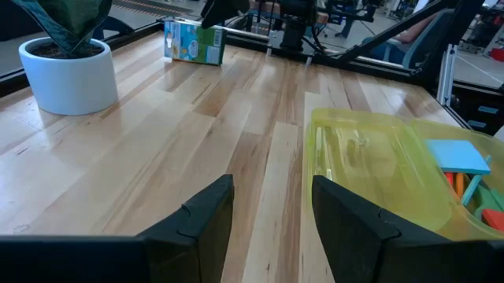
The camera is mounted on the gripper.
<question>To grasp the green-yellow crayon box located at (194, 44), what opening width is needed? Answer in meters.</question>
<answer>0.074 meters or so.</answer>
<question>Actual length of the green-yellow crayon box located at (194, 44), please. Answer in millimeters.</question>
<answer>close to 119 millimeters</answer>
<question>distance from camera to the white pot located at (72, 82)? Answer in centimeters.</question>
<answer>It's roughly 30.5 centimeters from the lens.</answer>
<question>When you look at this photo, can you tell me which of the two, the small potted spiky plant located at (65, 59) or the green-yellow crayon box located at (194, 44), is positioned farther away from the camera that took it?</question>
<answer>The green-yellow crayon box is the more distant one.</answer>
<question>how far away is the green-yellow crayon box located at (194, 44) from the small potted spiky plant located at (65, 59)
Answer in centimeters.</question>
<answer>Just about 26.9 centimeters.</answer>
